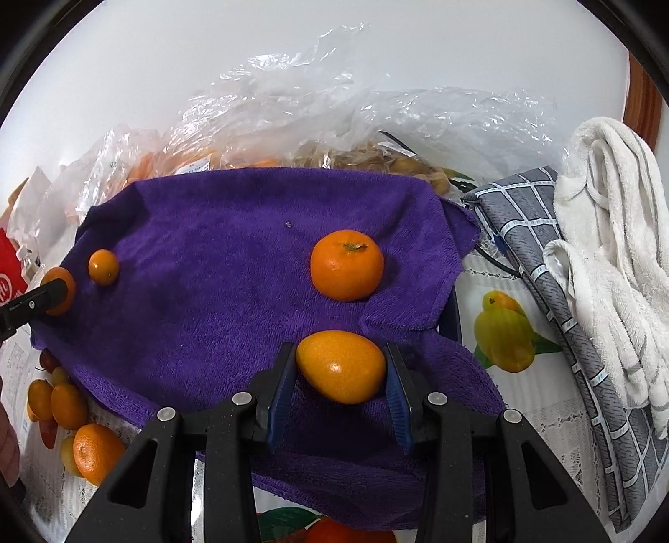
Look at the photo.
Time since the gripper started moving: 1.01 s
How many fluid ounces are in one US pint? 16 US fluid ounces
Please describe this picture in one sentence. A black robot gripper reaches over a purple towel with small orange fruits on it, with clear plastic bags behind and a folded grey cloth and white gloves to the right.
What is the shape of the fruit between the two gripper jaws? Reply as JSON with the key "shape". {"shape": "oval"}
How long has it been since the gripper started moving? It has been 1.01 seconds since the gripper started moving.
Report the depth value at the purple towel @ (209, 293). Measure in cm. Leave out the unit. 15.7
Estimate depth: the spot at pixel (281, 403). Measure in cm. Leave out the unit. 8.1
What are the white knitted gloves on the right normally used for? They are worn to protect the hands during work.
